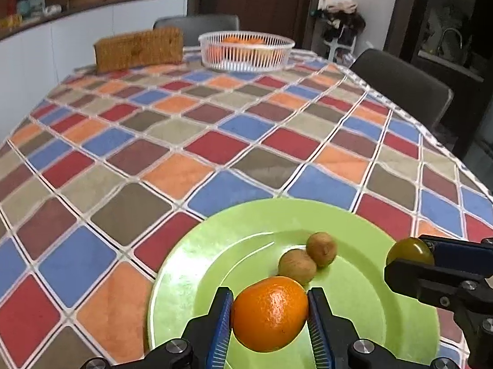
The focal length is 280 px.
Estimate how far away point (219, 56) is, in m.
0.607
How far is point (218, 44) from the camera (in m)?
0.547
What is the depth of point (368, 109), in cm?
52.9
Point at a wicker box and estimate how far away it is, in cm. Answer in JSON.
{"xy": [151, 46], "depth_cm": 58.0}
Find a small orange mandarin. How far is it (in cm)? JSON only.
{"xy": [268, 315], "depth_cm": 9.9}
